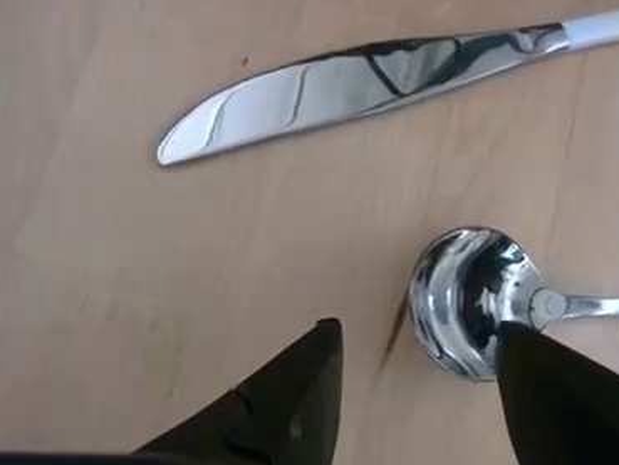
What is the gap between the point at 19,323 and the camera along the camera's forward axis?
13.1cm

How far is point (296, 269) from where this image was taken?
5.90 inches

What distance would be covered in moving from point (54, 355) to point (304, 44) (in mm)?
106

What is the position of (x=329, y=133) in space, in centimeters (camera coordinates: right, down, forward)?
(0.6, -2.9, 15.9)

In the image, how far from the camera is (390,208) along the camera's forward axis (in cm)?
16.0

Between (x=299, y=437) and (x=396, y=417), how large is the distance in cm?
8.8

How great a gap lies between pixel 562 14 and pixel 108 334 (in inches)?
7.00

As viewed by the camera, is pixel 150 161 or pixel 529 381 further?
pixel 150 161

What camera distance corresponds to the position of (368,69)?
0.163 metres

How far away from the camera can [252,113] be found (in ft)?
0.499

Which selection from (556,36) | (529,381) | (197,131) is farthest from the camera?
(556,36)

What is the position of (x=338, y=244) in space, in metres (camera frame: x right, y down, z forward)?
(0.008, 0.003, 0.154)

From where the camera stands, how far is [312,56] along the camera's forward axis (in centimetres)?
16.1

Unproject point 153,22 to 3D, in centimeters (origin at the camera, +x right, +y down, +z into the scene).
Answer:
(-4.1, -5.6, 15.1)

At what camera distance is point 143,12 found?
0.495ft

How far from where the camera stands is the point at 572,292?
17.1cm

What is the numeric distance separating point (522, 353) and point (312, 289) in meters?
0.073

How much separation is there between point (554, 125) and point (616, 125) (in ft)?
0.089

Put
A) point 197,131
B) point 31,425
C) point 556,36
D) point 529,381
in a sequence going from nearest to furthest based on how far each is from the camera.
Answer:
1. point 529,381
2. point 31,425
3. point 197,131
4. point 556,36

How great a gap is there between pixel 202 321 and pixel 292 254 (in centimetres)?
3.0

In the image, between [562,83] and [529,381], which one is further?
[562,83]

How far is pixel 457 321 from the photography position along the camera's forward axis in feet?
0.454
